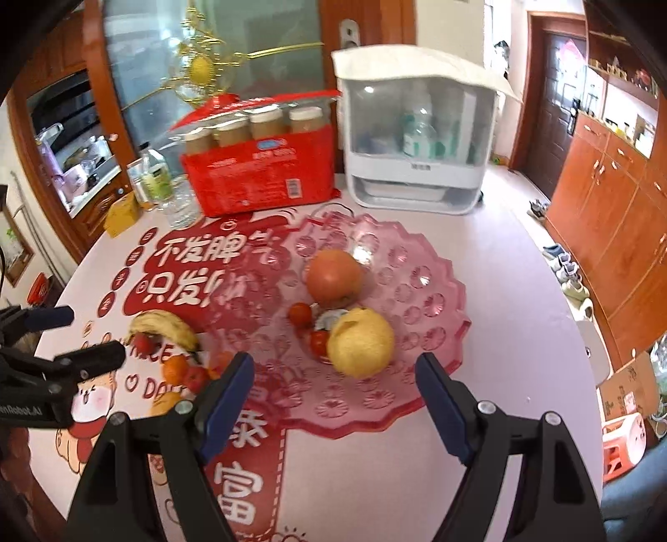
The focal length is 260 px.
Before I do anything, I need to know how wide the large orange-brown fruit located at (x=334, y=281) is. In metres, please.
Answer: Approximately 0.065 metres.
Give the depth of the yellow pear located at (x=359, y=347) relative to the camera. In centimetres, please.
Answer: Approximately 22.3 centimetres.
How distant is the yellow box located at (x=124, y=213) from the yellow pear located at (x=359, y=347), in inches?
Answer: Approximately 28.2 inches.
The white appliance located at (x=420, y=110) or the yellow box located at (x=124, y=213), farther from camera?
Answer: The yellow box.
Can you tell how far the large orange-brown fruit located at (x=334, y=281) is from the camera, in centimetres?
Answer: Approximately 28.5 centimetres.
